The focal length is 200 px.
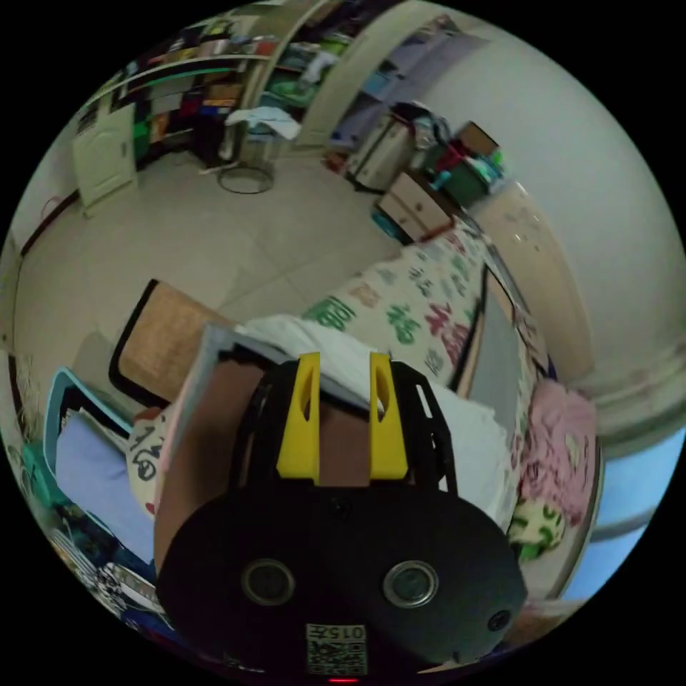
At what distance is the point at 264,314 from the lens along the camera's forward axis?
3.424 feet

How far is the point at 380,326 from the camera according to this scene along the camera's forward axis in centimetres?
57.5

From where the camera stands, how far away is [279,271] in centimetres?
116.3

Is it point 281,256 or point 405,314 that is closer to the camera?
point 405,314

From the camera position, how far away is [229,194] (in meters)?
1.132

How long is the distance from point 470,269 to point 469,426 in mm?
1061

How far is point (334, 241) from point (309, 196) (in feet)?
2.002

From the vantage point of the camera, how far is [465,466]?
0.565 m

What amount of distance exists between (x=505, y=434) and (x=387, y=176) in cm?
255.9

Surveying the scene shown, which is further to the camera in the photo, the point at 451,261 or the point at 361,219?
the point at 361,219

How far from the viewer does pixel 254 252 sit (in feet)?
3.659

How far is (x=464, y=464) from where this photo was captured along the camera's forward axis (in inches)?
22.24

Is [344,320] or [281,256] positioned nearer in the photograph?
[344,320]

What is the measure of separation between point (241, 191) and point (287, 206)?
1.398 feet

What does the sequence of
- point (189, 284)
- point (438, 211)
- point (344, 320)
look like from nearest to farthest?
point (344, 320)
point (189, 284)
point (438, 211)

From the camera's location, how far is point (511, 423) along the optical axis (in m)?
0.854

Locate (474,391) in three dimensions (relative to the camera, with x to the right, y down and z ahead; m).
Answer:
(0.526, 0.167, 0.708)

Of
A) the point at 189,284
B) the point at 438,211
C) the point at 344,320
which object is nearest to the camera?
the point at 344,320

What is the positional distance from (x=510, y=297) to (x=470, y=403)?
154.6 centimetres

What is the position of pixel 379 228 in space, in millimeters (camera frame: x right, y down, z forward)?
(346, -1233, 1797)

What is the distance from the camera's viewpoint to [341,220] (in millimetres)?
1573

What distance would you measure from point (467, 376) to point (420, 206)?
61.84 inches

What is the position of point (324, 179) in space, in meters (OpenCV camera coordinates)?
(-0.227, -1.842, 1.693)
